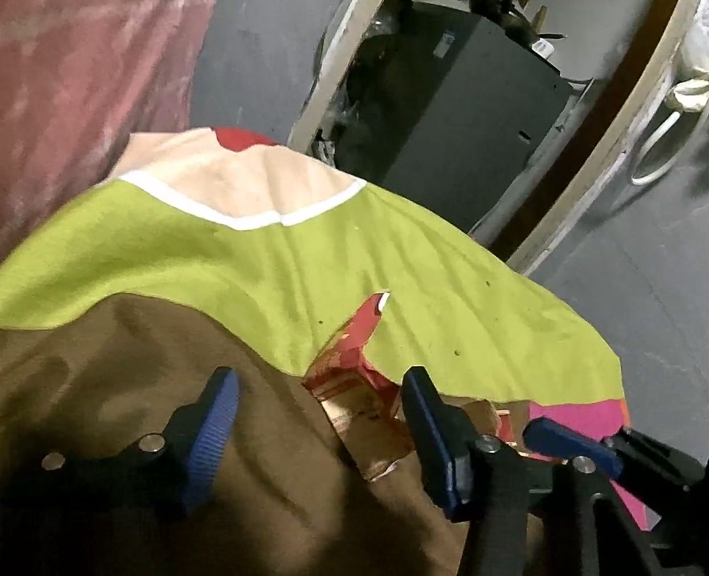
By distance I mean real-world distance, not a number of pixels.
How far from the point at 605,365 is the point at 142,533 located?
367 mm

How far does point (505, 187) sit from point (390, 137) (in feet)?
1.526

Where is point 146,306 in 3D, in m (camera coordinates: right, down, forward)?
(-0.073, 0.007, 0.108)

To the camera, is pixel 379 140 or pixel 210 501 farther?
pixel 379 140

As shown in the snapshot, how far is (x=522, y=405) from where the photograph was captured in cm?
19.9

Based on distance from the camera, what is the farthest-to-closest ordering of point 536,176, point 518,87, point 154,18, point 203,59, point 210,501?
point 536,176 → point 518,87 → point 203,59 → point 154,18 → point 210,501

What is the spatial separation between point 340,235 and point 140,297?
0.135 m

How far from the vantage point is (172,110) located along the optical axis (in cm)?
33.9

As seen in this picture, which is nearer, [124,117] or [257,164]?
[257,164]

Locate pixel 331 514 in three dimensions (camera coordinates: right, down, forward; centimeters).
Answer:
(-0.6, 8.1, 10.6)

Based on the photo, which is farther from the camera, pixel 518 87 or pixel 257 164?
pixel 518 87

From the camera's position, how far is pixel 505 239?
1.004 m

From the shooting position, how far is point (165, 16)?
7.58 inches

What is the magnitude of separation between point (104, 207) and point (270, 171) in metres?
0.104

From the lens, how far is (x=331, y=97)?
55.1 centimetres

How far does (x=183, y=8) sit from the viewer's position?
218 mm

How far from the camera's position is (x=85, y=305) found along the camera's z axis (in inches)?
3.89

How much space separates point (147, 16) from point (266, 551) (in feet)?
1.026

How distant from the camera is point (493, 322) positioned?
0.246 meters

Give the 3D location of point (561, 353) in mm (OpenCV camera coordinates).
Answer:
(179, 55, 261)

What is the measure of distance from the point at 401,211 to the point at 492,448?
0.812 ft

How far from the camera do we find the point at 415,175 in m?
1.091

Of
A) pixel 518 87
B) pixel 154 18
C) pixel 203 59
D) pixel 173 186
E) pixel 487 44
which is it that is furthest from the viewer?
pixel 518 87
